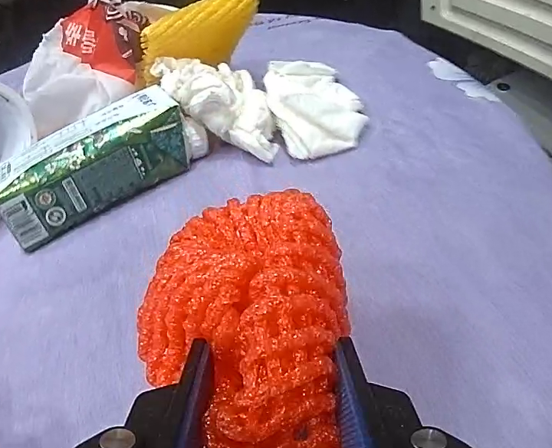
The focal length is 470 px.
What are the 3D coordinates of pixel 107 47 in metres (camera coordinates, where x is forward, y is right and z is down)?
(0.273, -0.107, -0.113)

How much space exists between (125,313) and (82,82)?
0.171 m

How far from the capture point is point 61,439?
0.162m

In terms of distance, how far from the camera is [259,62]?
1.290 ft

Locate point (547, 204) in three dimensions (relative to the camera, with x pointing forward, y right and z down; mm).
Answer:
(215, 140, -10)

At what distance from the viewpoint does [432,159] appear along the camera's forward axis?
0.257 metres

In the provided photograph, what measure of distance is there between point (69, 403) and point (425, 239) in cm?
17.5

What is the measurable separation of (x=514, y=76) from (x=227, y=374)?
0.956m

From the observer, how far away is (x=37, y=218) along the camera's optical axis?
244 millimetres

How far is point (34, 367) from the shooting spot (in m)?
0.192

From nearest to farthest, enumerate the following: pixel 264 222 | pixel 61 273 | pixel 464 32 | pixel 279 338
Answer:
pixel 279 338 → pixel 264 222 → pixel 61 273 → pixel 464 32

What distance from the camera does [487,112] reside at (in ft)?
0.937

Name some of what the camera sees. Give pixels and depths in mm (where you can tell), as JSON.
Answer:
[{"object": "bunched orange foam net", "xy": [254, 319]}, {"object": "green drink carton", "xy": [93, 181], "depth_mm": 251}, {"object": "yellow foam net", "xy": [202, 34]}]

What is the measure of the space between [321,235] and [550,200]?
162 millimetres

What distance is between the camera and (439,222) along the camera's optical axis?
0.721 ft

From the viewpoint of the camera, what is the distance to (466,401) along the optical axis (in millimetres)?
151

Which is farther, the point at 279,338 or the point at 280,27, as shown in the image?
the point at 280,27

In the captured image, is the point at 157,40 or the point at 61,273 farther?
the point at 157,40
